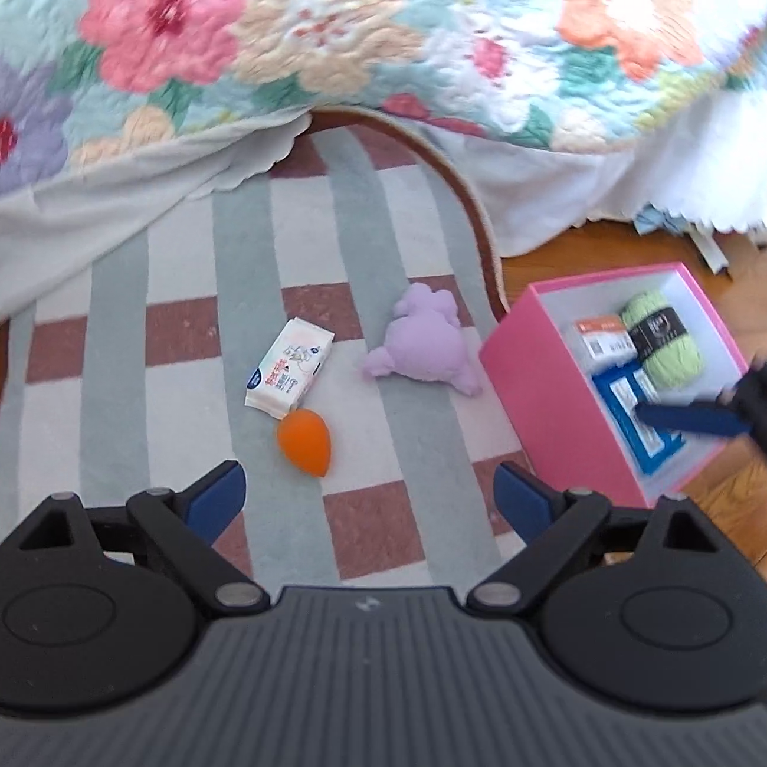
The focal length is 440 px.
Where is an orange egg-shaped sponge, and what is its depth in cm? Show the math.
Pixel: (302, 435)
Edge pixels: (303, 409), (303, 471)
Size in pixels = 471 − 409 = 62 px
Actual size ≈ 4.7 cm
Distance from the camera = focal length × actual size ÷ size in pixels = 440 × 4.7 ÷ 62 = 33.4 cm
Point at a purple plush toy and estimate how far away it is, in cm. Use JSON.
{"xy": [424, 344], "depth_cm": 37.8}
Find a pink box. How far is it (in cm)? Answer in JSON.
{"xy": [574, 446], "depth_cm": 31.7}
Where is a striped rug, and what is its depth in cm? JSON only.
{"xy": [129, 371], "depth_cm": 35.1}
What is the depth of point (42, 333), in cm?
34.8
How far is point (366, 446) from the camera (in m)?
0.361
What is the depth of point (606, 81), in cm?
31.7
